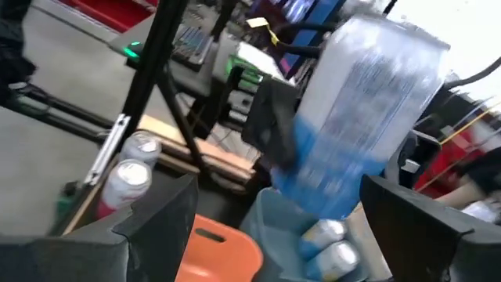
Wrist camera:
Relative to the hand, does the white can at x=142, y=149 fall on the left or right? Left.
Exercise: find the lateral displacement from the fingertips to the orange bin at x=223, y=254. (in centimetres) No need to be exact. Left 6 cm.
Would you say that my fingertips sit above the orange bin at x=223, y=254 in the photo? Yes.
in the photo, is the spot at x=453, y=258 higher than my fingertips No.
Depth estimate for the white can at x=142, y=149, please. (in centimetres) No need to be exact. Roughly 46 cm.
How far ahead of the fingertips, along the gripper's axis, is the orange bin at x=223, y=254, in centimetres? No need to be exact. Roughly 26 cm.
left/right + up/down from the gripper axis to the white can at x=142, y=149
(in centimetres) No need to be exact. Left 21 cm and down 12 cm.
